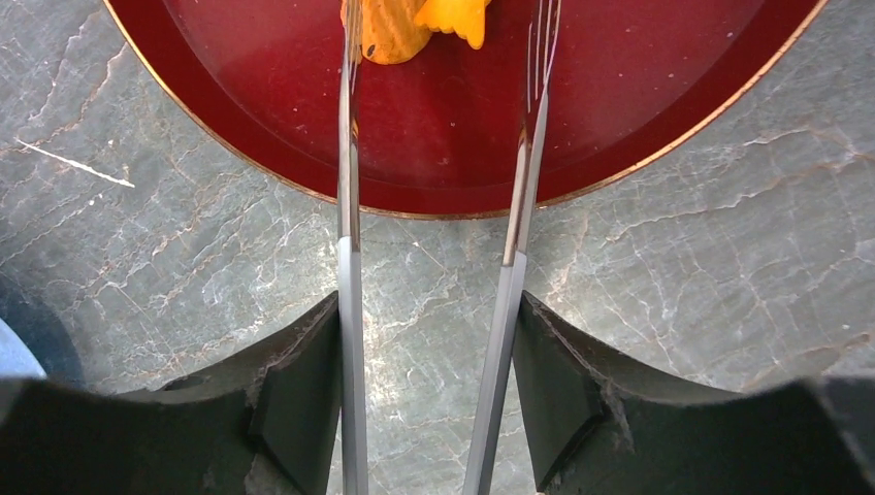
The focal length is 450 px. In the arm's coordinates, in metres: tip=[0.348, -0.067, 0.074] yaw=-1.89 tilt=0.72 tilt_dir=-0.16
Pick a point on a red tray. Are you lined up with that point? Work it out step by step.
Red tray: pixel (663, 59)
Going straight down, the gripper lands at: (450, 259)
Error right in the image ≈ 0.087 m
Error up in the image ≈ 0.087 m
Image right, in the arm's axes = (cos(yaw), sin(yaw)) = (cos(-1.89), sin(-1.89)) = (-0.314, -0.949)
Image up, in the arm's axes = (-sin(yaw), cos(yaw)) = (0.949, -0.314)
Move = error right × image right + error up × image up = 0.087 × (-0.314, -0.949) + 0.087 × (0.949, -0.314) = (0.055, -0.110) m
Goal = tip + move = (0.348, -0.067) + (0.055, -0.110) = (0.403, -0.177) m
Length of the move = √(0.055² + (-0.110)²) = 0.123 m
Lined up (within 0.02 m)? 0.123 ≥ 0.02, so no
